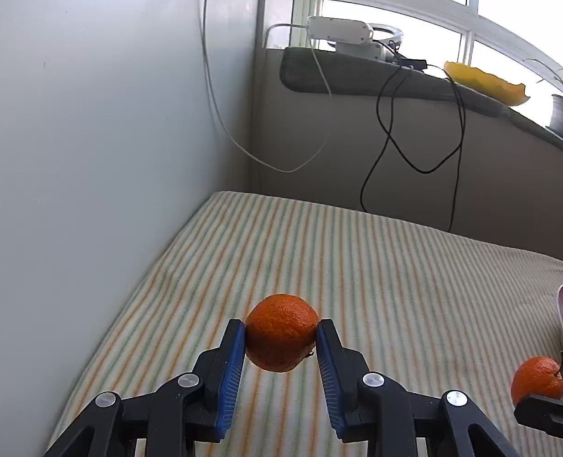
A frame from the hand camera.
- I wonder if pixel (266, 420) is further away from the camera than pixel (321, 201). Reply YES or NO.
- NO.
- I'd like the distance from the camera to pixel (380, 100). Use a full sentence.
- Measured from the camera, pixel (380, 100) is 41.4 cm away.
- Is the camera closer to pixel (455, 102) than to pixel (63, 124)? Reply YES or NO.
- NO.
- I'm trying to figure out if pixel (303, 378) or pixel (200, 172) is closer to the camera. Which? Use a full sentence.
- Of pixel (303, 378) and pixel (200, 172), the shallower in depth is pixel (303, 378).
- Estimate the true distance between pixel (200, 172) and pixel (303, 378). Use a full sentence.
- The direct distance between pixel (200, 172) and pixel (303, 378) works out to 25.3 cm.
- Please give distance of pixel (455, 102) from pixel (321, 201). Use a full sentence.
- Taking depth into account, pixel (455, 102) and pixel (321, 201) are 32.2 cm apart.
